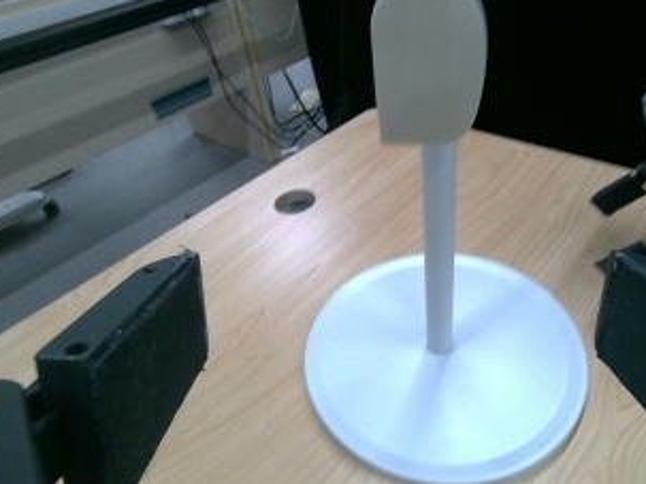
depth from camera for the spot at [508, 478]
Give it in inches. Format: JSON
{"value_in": 10.6}
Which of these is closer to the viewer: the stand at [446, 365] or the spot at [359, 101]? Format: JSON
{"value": "stand at [446, 365]"}
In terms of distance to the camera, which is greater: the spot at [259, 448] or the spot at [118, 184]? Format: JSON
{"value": "spot at [118, 184]"}
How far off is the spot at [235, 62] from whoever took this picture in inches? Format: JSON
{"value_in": 64.5}
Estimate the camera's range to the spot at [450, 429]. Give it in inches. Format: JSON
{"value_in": 11.7}
